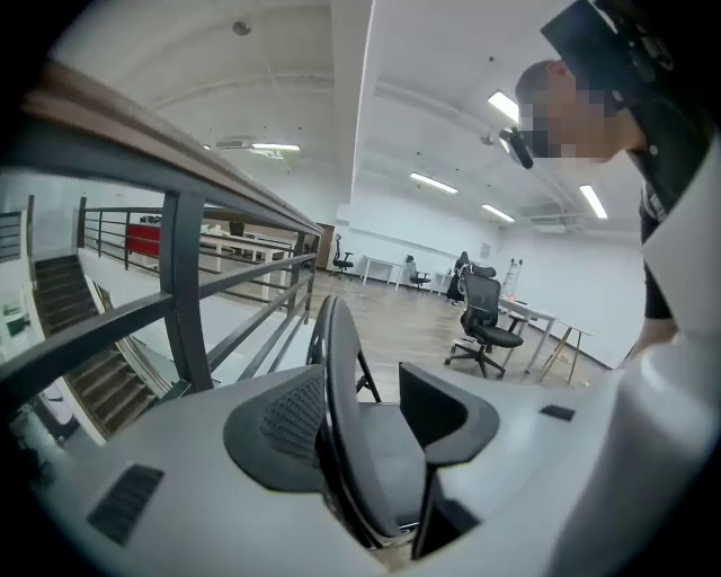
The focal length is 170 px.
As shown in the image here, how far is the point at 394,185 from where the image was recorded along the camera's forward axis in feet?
15.420

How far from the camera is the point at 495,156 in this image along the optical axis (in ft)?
7.974

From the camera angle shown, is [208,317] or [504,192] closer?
[208,317]

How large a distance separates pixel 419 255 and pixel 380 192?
2344mm

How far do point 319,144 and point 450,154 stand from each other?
305.9 centimetres

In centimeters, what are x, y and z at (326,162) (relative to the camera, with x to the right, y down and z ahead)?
(-97.0, -348.0, 421.7)

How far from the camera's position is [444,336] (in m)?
2.285

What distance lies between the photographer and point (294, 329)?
122.0 cm

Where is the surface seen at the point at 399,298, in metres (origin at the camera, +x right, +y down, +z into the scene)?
(0.938, 0.323, 4.011)

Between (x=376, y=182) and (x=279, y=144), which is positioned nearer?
(x=279, y=144)

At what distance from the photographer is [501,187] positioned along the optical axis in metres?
3.371

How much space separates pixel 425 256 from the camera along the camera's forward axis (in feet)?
17.628

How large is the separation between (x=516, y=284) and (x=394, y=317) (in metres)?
5.007

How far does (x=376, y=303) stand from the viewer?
3176 millimetres

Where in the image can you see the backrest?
[337, 417]

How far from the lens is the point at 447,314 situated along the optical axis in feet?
11.170

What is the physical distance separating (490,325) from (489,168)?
364.9 centimetres

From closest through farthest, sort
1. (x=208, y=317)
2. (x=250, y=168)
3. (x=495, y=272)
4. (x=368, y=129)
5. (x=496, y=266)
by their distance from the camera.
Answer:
(x=208, y=317) → (x=495, y=272) → (x=368, y=129) → (x=250, y=168) → (x=496, y=266)
